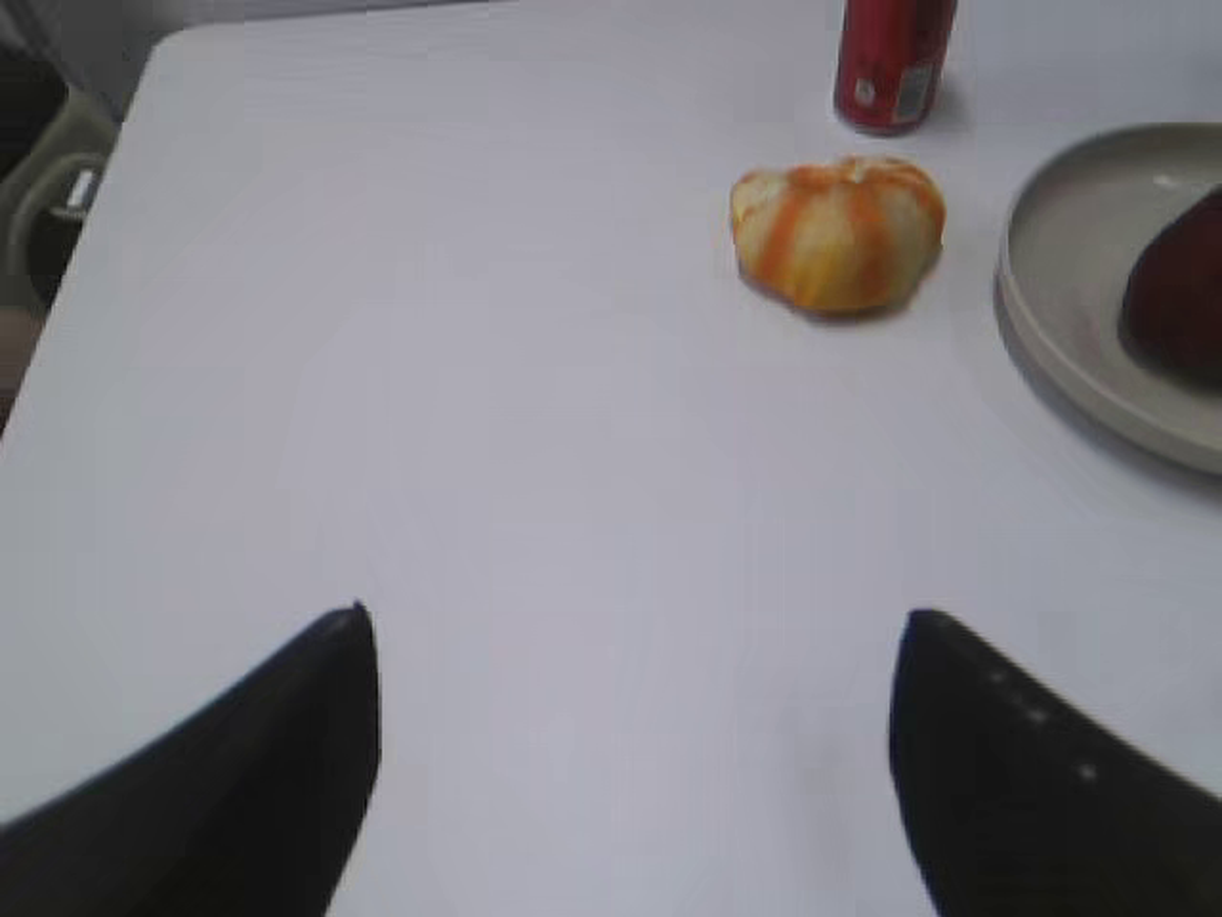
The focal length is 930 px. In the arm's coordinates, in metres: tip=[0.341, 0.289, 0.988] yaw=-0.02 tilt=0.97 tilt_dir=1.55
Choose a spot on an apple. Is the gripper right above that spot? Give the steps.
Apple: at (1175, 287)
Where the gripper would land: below the image
Offset right in the image ≈ 0.223 m
Offset up in the image ≈ 0.231 m
Image right, in the arm's axes = (cos(yaw), sin(yaw)) = (cos(-0.02), sin(-0.02)) = (1.000, -0.020)
Image up, in the arm's axes = (-sin(yaw), cos(yaw)) = (0.020, 1.000)
Move = offset right * image right + offset up * image up = 0.223 * (1.000, -0.020) + 0.231 * (0.020, 1.000) = (0.228, 0.227) m
New position = tip + move = (0.341, 0.289) + (0.228, 0.227) = (0.569, 0.516) m
Length of the move = sqrt(0.228^2 + 0.227^2) = 0.322 m
Lined up (within 0.02 m)? 0.322 >= 0.02, so no
